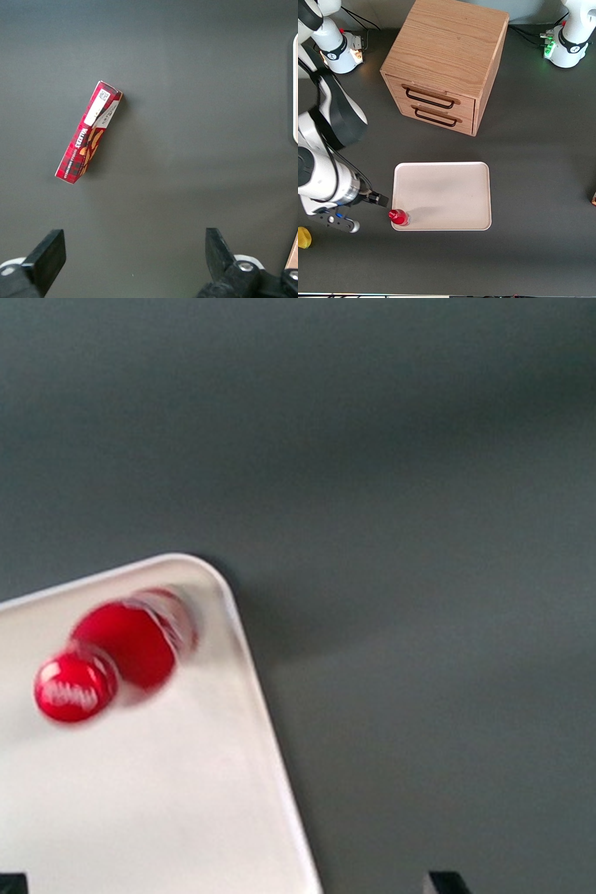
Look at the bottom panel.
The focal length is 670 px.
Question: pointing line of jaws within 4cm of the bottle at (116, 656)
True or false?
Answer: False.

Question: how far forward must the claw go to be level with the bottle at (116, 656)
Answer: 121mm forward.

